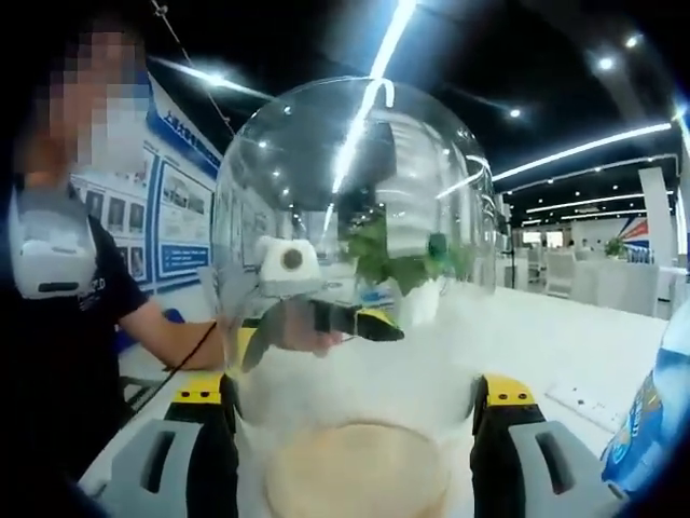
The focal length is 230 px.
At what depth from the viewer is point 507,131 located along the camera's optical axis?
93.05 inches

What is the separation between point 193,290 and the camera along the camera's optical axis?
2.03m

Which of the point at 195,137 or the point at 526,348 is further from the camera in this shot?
the point at 195,137

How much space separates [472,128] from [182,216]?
3880 mm

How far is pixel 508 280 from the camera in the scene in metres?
3.24

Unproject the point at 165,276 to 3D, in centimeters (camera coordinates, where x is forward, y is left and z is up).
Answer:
(153.1, 171.7, -10.2)

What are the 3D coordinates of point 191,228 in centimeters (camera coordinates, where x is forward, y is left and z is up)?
(203.9, 182.8, 41.6)

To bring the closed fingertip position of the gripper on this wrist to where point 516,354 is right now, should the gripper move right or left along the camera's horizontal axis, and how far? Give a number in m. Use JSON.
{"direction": "right", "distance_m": 0.301}

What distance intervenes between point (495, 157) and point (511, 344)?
3955 millimetres

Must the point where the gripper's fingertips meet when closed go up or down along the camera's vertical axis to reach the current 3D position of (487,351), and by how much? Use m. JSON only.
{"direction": "down", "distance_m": 0.116}

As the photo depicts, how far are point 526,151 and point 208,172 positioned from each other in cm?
483.2

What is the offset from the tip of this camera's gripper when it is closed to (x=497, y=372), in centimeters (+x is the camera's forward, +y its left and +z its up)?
(16.3, -22.2, -12.1)

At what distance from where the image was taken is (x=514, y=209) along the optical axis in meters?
4.41

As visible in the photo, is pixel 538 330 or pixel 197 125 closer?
pixel 538 330

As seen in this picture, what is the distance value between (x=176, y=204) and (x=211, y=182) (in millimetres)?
990

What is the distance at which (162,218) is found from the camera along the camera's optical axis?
146.9cm

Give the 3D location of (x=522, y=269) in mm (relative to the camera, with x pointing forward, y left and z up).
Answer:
(3281, -2982, -67)

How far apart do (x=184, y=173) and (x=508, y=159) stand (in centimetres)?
472.2

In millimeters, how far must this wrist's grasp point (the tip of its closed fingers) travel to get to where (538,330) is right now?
540

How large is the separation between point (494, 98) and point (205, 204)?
152.35 inches

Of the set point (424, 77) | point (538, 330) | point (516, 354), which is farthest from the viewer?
point (424, 77)

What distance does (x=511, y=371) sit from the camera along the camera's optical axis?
282mm

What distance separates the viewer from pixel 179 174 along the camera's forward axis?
1675mm

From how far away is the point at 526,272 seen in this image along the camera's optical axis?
3.29 m

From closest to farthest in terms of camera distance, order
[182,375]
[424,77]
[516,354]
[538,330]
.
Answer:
[182,375] < [516,354] < [538,330] < [424,77]

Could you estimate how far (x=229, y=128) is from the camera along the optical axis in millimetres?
2559

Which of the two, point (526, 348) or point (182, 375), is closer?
point (182, 375)
